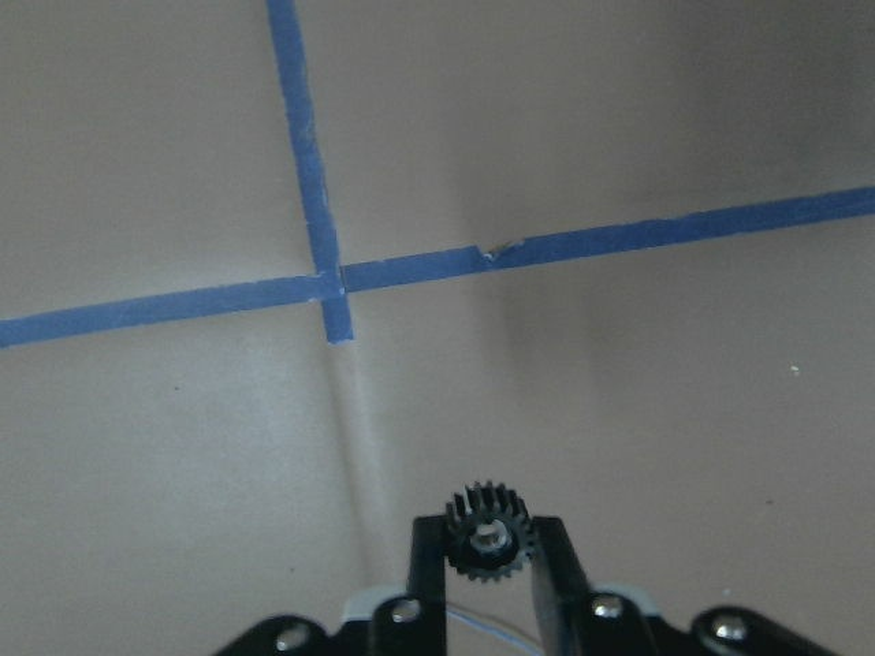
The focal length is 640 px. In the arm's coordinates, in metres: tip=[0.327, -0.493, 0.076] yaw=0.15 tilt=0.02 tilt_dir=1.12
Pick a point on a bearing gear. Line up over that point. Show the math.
Bearing gear: pixel (484, 528)
Spot straight below the gripper: (487, 556)
Error right in the picture ~ -0.001 m
Error up in the picture ~ 0.011 m
Picture right, in the arm's axes = (cos(yaw), sin(yaw)) = (cos(0.15), sin(0.15)) = (0.989, 0.149)
Picture up, in the arm's axes = (-sin(yaw), cos(yaw)) = (-0.149, 0.989)
Move = error right * picture right + error up * picture up = -0.001 * (0.989, 0.149) + 0.011 * (-0.149, 0.989) = (-0.003, 0.011) m
Goal = tip + move = (0.327, -0.493) + (-0.003, 0.011) = (0.324, -0.482) m
Distance to move = sqrt((-0.003)**2 + 0.011**2) = 0.011 m
Lined up already (within 0.02 m)? 0.011 < 0.02, so yes
